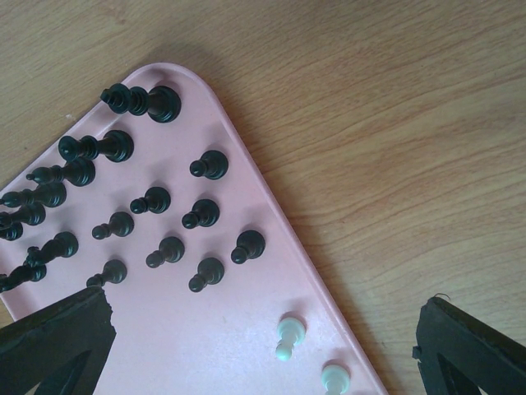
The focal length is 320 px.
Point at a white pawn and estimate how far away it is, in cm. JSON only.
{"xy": [291, 329], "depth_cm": 17.5}
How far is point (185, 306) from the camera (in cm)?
20.0
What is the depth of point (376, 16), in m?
0.142
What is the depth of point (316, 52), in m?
0.152
